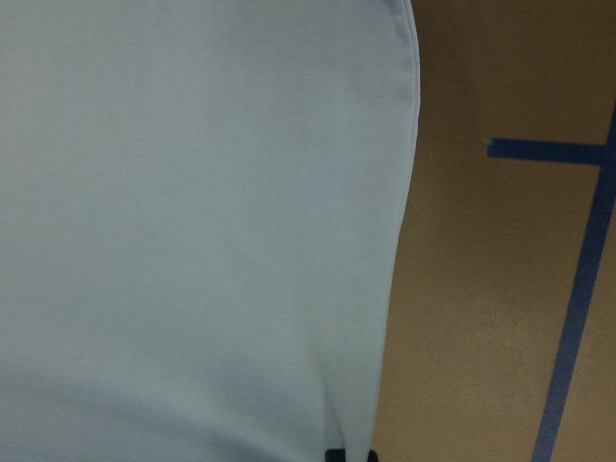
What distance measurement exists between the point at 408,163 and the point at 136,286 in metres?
0.17

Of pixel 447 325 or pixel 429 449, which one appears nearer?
pixel 447 325

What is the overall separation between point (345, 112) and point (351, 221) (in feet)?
0.19

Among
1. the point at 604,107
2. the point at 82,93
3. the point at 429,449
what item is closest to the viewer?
the point at 604,107

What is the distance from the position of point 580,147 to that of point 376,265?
11.5cm

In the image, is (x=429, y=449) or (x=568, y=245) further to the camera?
(x=429, y=449)

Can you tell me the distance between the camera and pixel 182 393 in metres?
0.27

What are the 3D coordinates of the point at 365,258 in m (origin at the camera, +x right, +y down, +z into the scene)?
(0.031, 0.015, 0.249)

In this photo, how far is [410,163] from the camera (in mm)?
238

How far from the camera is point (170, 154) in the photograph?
9.98 inches

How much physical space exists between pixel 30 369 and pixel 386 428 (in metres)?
0.22

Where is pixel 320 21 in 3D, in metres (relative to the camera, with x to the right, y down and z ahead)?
(0.006, -0.105, 0.229)

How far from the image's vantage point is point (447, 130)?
0.23m

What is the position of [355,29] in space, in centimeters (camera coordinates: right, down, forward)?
(2.4, -10.1, 22.8)

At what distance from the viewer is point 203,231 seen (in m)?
0.26

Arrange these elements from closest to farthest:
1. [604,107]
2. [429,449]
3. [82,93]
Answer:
[604,107]
[82,93]
[429,449]

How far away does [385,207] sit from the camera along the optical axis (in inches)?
9.61

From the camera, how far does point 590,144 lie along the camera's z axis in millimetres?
217

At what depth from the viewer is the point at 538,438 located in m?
0.26

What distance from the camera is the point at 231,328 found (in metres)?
0.26

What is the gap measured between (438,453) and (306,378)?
0.10 metres

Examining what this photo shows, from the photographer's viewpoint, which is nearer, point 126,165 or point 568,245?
point 568,245

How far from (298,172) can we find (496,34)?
11.8 centimetres
